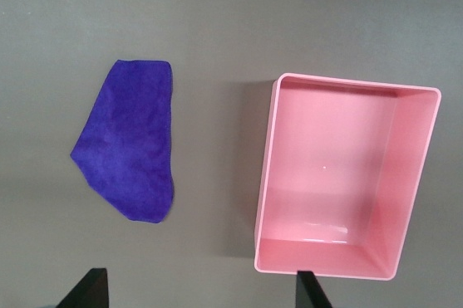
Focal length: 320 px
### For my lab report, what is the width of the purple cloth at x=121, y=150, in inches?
Roughly 6.6 inches

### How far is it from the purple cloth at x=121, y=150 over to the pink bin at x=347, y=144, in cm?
Roughly 40.2 centimeters

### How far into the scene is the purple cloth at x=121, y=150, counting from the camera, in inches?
Roughly 22.5 inches

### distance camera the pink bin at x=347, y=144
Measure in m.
Roughly 0.575 meters

